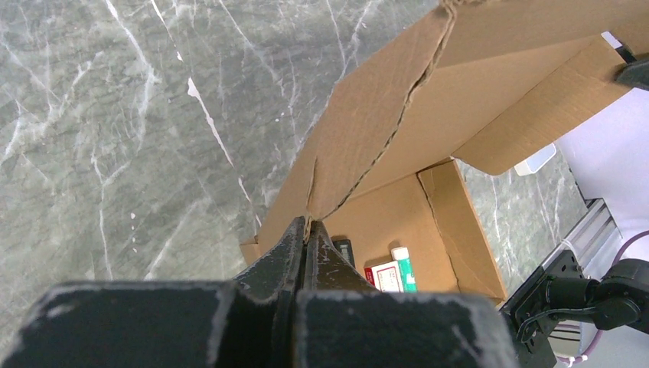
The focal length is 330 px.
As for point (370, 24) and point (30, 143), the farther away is point (370, 24).
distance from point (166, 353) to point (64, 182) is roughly thirty-one centimetres
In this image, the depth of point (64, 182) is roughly twenty-seven centimetres.
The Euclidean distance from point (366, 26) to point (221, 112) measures twenty-five centimetres.
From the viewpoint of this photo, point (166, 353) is three centimetres away.
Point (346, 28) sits forty-five centimetres from the camera.
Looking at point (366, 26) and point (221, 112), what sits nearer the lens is point (221, 112).
